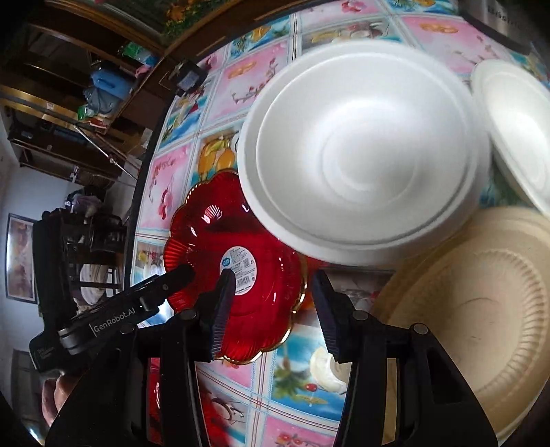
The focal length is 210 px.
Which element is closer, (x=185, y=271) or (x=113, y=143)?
(x=185, y=271)

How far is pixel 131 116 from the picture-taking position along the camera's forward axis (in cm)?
114.1

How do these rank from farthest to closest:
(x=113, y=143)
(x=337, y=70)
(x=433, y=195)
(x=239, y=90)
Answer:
(x=113, y=143), (x=239, y=90), (x=337, y=70), (x=433, y=195)

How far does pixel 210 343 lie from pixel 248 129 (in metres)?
0.127

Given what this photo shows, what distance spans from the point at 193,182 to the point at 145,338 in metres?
0.209

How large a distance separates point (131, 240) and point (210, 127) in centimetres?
25.1

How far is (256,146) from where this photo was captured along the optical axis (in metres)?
0.134

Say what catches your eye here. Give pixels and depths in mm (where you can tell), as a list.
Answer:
- table (240, 82): 243 mm
- ridged plate (481, 291)
- scalloped plate (219, 248): 197 mm
- white foam bowl (364, 154): 140 mm

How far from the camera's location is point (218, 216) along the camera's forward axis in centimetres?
19.6

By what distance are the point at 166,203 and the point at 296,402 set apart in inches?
11.17

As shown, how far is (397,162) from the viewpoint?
4.92 inches

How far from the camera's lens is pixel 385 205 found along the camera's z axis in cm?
12.6

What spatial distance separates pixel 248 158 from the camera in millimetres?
130

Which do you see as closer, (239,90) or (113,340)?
(113,340)

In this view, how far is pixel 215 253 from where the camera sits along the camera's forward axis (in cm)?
19.9

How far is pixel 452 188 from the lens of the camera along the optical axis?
0.078 m

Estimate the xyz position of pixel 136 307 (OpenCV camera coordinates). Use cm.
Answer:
(-8.9, 5.4, 11.0)

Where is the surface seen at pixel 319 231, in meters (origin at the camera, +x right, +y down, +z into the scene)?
(0.025, 0.003, 0.109)
